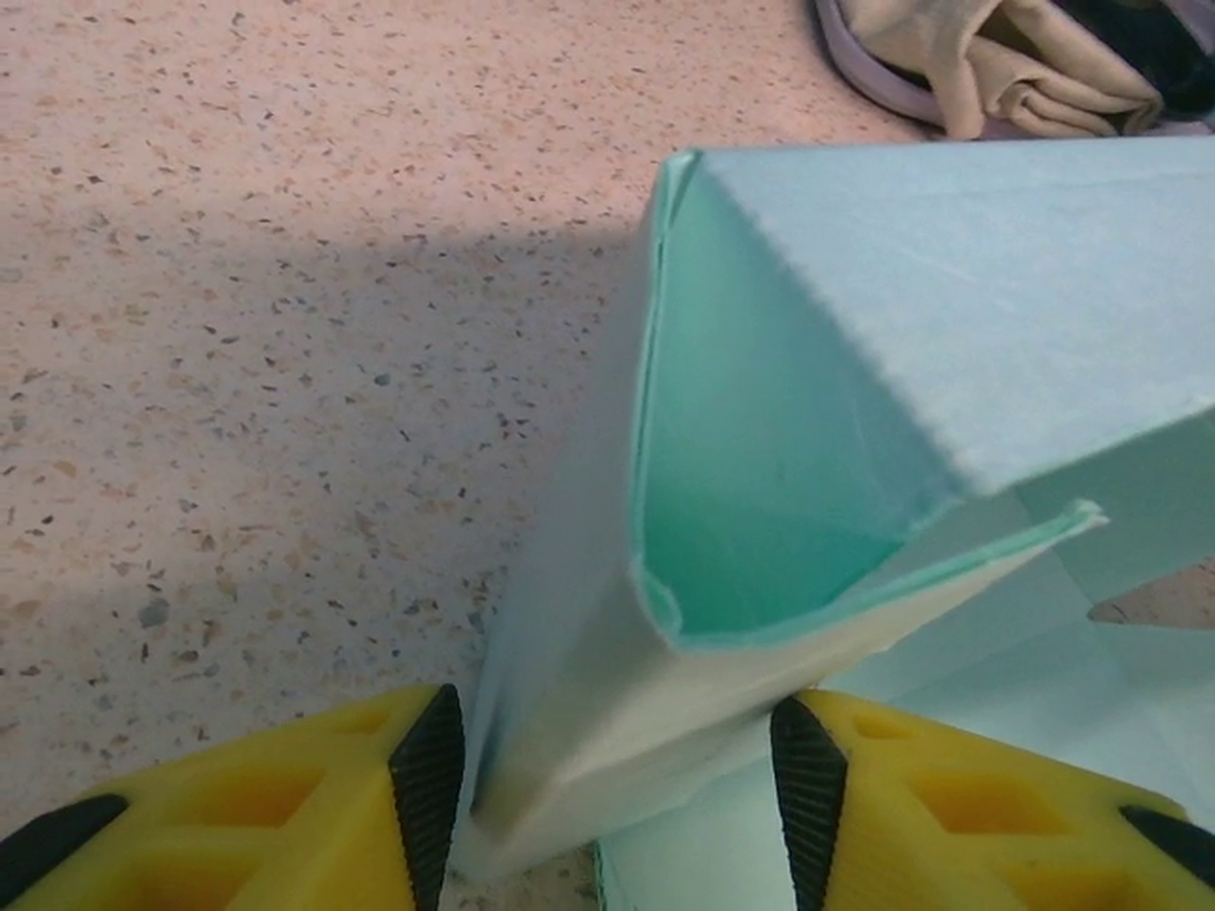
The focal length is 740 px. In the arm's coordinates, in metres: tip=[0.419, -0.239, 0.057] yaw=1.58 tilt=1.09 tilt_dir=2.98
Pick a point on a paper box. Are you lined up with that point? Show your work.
Paper box: pixel (893, 371)
Going straight down, the gripper lands at: (617, 725)
Offset right in the image: about 0.002 m
Offset up in the image: about 0.012 m
Image right, in the arm's axes = (cos(yaw), sin(yaw)) = (cos(1.58), sin(1.58)) = (-0.009, 1.000)
Image up, in the arm's axes = (-sin(yaw), cos(yaw)) = (-1.000, -0.009)
Move = offset right * image right + offset up * image up = 0.002 * (-0.009, 1.000) + 0.012 * (-1.000, -0.009) = (-0.012, 0.002) m
New position = tip + move = (0.419, -0.239) + (-0.012, 0.002) = (0.407, -0.237) m
Distance to move = sqrt((-0.012)^2 + 0.002^2) = 0.012 m
Lined up (within 0.02 m)? 0.012 < 0.02, so yes
